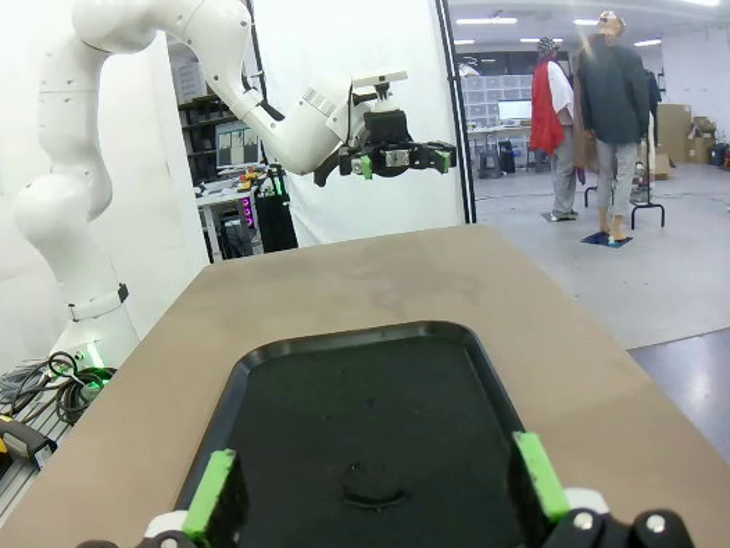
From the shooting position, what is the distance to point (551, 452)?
0.35 meters

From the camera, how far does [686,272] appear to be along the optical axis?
9.556ft

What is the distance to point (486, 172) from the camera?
6256mm

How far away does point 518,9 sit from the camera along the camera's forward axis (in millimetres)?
5498

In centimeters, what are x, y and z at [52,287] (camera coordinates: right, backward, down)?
(-134.2, -183.4, 4.9)

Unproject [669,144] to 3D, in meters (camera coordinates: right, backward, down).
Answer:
(4.635, -6.375, -1.986)

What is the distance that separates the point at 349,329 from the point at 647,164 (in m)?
4.51

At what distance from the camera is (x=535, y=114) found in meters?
4.28

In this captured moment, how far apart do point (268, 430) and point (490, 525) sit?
8.56 inches

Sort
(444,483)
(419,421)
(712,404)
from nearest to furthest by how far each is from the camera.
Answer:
1. (444,483)
2. (419,421)
3. (712,404)

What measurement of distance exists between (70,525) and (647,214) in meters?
5.11

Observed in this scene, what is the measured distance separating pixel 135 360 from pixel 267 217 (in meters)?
1.88

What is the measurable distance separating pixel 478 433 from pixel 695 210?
17.102 feet

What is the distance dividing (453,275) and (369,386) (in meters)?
0.31

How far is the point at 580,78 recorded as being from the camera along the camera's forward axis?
3.38 meters

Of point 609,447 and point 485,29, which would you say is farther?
point 485,29

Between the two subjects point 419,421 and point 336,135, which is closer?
point 419,421

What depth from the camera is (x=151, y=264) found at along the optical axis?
1.73 metres

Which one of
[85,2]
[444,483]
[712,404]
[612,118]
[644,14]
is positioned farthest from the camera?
[644,14]

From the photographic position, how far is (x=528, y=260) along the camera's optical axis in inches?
30.02

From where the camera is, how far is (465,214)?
2.51 metres

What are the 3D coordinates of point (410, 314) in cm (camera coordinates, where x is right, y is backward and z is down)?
(5.7, -62.5, 5.1)
